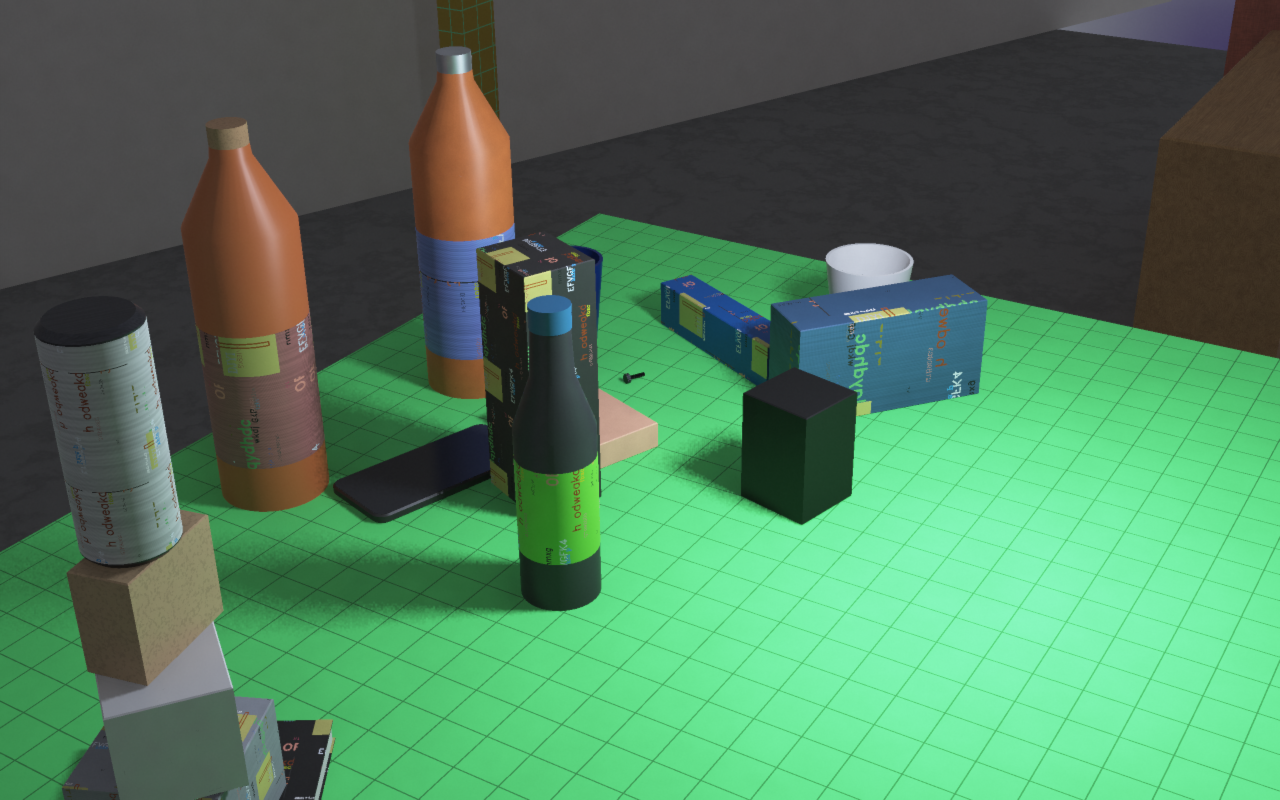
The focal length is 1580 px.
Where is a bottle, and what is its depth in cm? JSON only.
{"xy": [556, 469], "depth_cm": 109.6}
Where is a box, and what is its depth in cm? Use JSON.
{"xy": [798, 444], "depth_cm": 122.1}
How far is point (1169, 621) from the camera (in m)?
1.13
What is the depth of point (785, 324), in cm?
137.8
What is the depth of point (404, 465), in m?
1.33
